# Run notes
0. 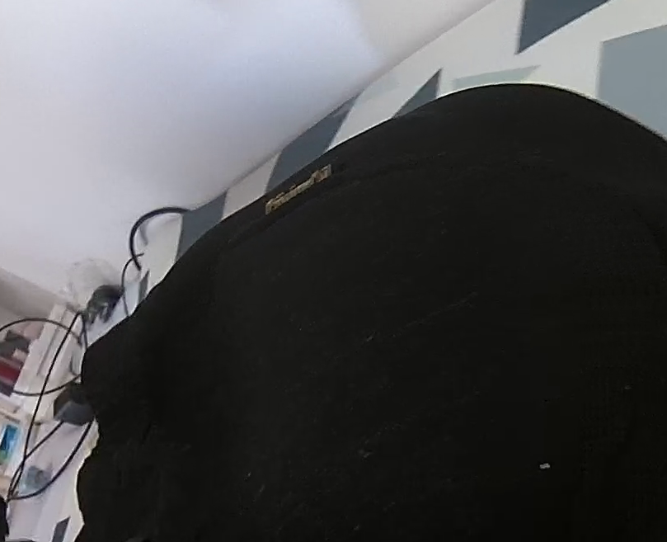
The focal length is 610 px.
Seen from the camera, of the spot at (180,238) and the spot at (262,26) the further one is the spot at (180,238).
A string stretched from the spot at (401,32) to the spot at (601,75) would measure 185 millimetres.
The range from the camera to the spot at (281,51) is 438 millimetres.
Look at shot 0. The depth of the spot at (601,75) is 239 millimetres.
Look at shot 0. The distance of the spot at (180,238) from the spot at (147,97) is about 180 millimetres.
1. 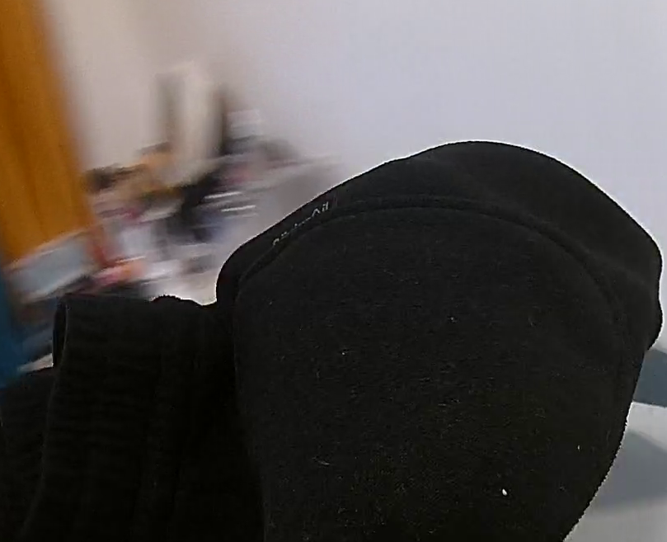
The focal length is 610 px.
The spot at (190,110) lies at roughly 965 millimetres from the camera.
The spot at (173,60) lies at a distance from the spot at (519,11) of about 761 millimetres.
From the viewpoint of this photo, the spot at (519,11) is 489 millimetres away.
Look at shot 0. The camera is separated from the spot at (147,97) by 512 millimetres.
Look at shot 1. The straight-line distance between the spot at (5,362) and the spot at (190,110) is 690 millimetres.
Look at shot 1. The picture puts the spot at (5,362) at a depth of 1197 millimetres.
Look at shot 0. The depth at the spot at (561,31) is 278 millimetres.
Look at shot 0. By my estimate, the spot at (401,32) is 395 millimetres from the camera.
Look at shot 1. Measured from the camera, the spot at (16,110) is 1232 millimetres away.
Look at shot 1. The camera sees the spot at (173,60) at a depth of 1080 millimetres.
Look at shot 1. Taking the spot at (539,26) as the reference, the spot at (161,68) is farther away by 654 millimetres.
